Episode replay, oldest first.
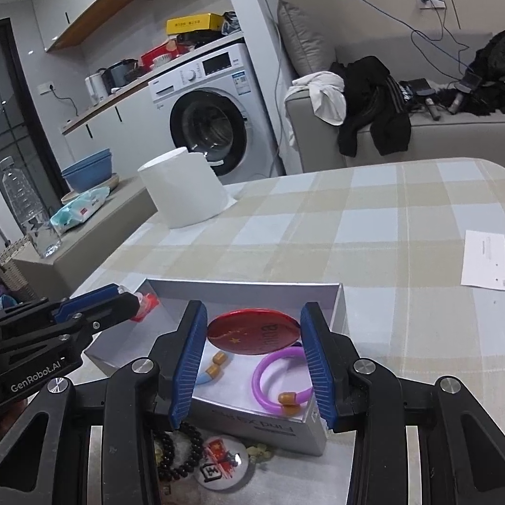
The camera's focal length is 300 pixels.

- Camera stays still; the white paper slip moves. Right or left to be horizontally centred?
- left
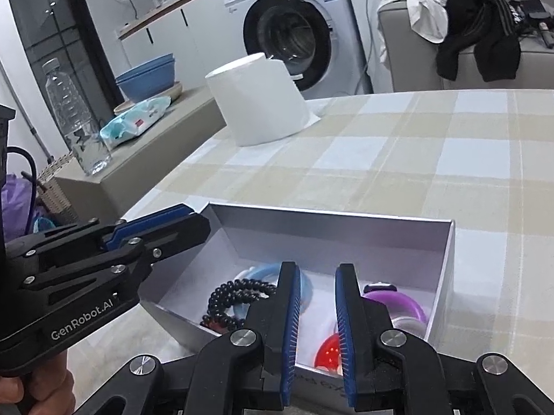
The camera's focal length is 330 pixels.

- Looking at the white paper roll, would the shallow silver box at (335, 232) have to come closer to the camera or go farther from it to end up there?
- farther
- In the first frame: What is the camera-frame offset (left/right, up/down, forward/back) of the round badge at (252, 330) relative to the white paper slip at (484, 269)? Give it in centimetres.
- left: 21.6 cm / down: 0.7 cm / back: 9.4 cm
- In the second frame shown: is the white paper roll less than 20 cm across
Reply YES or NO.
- YES
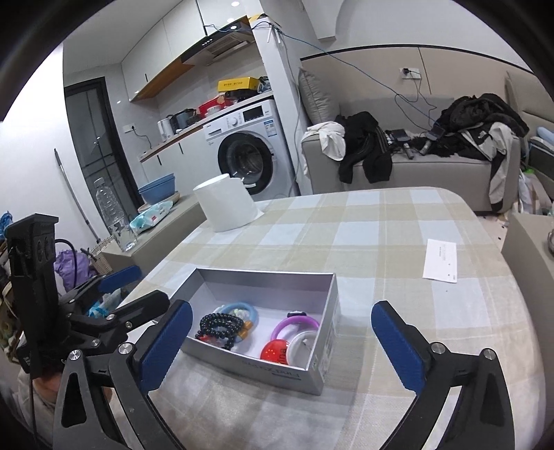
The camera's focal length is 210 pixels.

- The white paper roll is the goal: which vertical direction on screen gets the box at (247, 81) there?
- down
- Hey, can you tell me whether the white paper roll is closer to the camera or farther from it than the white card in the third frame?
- farther
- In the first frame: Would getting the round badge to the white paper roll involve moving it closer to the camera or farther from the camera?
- farther
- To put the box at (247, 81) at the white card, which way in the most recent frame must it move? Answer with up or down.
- down
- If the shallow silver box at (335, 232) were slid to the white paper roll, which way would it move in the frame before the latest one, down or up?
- up
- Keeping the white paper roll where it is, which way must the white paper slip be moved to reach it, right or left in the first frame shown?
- left
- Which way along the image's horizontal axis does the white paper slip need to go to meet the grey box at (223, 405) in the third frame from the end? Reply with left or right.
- left
